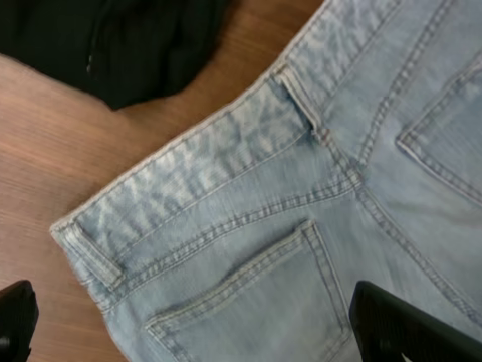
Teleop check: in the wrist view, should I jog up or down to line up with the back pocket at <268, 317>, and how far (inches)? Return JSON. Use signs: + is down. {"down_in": 4.8}
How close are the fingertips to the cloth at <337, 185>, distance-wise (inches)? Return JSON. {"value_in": 6.6}
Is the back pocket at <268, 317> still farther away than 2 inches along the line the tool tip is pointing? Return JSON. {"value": true}
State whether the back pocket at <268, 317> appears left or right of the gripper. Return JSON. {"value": "right"}
